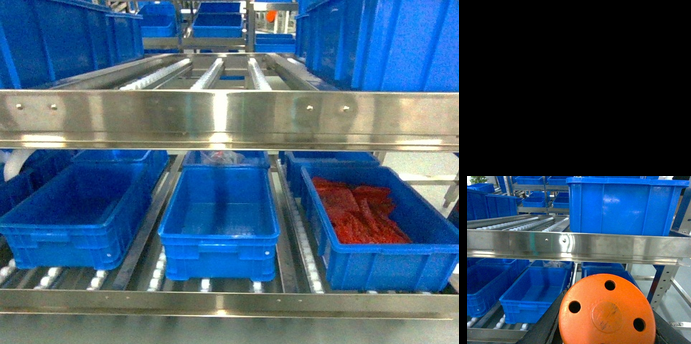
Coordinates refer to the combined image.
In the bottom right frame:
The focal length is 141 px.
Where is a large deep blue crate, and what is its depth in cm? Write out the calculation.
Pixel: (624, 205)
Edge pixels: (569, 202), (676, 207)
Apparent size = sqrt((676 - 569)**2 + (207 - 202)**2) = 107 px
Actual size ~ 32.0 cm
Depth = focal length * actual size / apparent size = 141 * 32.0 / 107 = 42.2 cm
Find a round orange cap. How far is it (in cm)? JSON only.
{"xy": [607, 310], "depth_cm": 6.4}
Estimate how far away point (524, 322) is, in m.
0.790
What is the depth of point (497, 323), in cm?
80.9
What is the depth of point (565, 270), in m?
1.092
